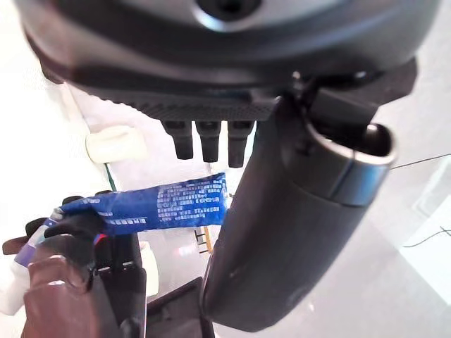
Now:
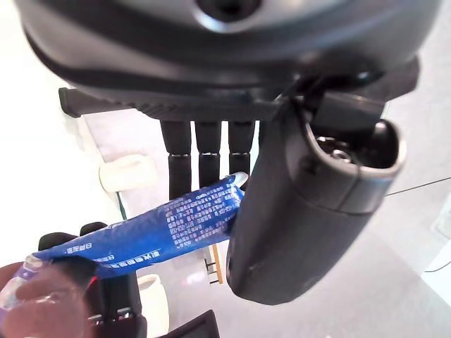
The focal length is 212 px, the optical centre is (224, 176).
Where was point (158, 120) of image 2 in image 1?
on the gripper
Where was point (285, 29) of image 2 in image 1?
on the gripper
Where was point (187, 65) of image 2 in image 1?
on the gripper
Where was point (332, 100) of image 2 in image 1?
on the gripper
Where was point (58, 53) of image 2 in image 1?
on the gripper
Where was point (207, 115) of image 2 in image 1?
on the gripper
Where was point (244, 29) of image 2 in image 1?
on the gripper
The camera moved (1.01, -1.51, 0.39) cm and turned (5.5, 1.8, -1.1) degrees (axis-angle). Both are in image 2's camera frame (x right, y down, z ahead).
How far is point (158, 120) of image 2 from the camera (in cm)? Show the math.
Match in image 1: it moves with the camera, so can't triangulate
Depth by eye ≈ 5.2 cm
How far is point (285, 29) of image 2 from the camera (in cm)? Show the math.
Match in image 1: it moves with the camera, so can't triangulate
Depth by eye ≈ 3.9 cm
